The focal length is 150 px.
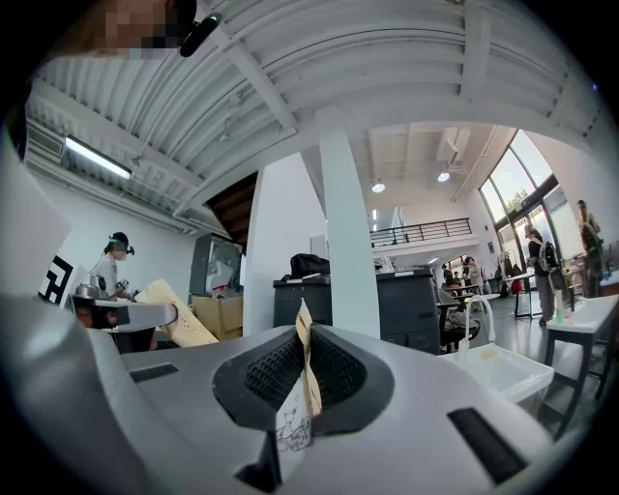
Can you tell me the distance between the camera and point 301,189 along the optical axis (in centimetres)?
246.9

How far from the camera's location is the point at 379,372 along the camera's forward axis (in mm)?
49

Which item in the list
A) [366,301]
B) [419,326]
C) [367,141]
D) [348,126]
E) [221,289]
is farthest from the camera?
[367,141]

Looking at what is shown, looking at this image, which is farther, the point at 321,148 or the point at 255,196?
the point at 255,196

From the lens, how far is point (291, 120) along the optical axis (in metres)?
1.125

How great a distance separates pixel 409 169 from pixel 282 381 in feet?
23.813

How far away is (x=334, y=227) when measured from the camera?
2.419ft

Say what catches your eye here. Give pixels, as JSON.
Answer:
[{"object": "printed packet", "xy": [289, 424]}]

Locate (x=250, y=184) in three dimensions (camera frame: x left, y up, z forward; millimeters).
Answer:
(853, 940, 1880)

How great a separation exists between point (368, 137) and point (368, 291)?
5590 mm

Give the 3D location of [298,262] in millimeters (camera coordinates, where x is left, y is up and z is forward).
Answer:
(97, -97, 1170)

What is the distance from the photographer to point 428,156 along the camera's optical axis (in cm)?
408.6

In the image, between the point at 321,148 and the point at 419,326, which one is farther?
the point at 321,148

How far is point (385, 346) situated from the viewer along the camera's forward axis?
6.9 cm

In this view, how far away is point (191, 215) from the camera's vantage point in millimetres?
2341

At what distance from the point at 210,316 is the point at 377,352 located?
1.365m

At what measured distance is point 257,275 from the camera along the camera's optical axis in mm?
1244

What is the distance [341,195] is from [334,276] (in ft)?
1.426
